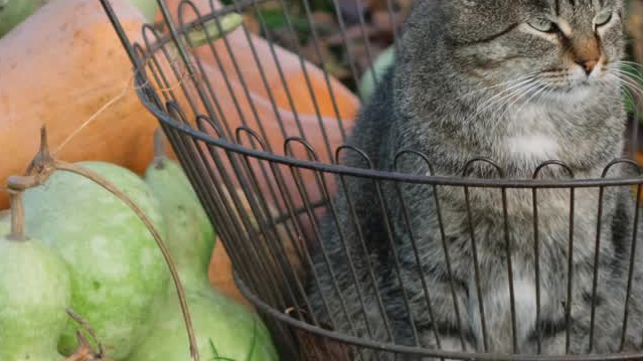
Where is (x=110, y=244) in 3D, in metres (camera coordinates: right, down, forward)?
(-0.40, 0.12, 2.48)

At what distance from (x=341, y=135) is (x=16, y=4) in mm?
880

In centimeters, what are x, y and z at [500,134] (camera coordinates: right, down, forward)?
(33, -9, 246)

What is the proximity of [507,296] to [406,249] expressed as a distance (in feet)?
0.69

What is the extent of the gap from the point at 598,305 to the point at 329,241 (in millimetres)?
612

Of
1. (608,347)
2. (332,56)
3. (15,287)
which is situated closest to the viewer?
(15,287)

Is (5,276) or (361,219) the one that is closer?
(5,276)

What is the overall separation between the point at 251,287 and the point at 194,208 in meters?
0.23

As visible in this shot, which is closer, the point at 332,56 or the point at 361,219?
the point at 361,219

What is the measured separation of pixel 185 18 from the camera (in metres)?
3.51

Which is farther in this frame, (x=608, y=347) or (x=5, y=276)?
(x=608, y=347)

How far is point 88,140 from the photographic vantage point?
2.99m

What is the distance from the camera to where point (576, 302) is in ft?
8.36

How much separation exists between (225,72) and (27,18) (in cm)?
50

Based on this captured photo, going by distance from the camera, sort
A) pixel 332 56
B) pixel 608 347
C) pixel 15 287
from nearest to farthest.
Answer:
pixel 15 287 < pixel 608 347 < pixel 332 56

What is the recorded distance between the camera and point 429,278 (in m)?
2.51

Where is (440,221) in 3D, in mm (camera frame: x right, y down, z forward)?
(195, 68, 2186)

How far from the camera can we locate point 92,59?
2.96 meters

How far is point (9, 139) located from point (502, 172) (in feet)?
3.75

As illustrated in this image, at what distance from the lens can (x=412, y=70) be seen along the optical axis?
2588 mm

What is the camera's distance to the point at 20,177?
212 cm

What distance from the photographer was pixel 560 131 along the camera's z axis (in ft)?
8.12

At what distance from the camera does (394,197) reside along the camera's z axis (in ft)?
8.68
